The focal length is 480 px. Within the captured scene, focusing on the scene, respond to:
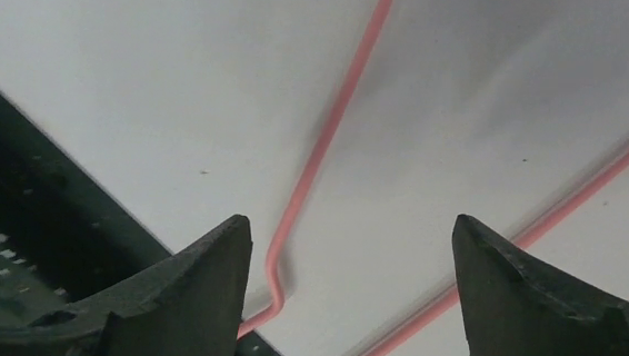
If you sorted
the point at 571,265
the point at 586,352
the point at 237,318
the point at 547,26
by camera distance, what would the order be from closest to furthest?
1. the point at 586,352
2. the point at 237,318
3. the point at 547,26
4. the point at 571,265

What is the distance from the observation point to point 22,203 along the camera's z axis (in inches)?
7.65

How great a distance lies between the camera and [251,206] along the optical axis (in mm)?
182

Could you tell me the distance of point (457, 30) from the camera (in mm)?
163

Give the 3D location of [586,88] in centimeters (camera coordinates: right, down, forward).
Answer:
(9.9, -3.3, 16.6)

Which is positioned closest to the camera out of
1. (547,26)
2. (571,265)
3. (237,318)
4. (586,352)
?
(586,352)

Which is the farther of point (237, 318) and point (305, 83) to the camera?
point (305, 83)

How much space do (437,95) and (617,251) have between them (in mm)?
97

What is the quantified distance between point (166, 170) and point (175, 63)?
39 mm

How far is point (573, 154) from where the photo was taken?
0.563ft

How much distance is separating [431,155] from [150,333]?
4.85 inches

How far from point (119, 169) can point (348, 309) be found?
3.98 inches

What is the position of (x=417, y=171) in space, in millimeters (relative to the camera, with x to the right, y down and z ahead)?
(38, -2, 176)

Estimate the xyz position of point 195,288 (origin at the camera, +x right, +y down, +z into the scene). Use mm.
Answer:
(-23, 22, 97)

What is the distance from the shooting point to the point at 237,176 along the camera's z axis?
0.589 ft

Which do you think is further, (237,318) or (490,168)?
(490,168)

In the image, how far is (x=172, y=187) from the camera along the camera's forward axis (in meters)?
0.181

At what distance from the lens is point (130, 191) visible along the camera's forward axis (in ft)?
0.598

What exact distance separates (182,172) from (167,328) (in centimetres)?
10.2

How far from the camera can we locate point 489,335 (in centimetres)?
10.6

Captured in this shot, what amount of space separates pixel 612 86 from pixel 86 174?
19.7 cm

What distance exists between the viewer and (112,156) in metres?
0.179
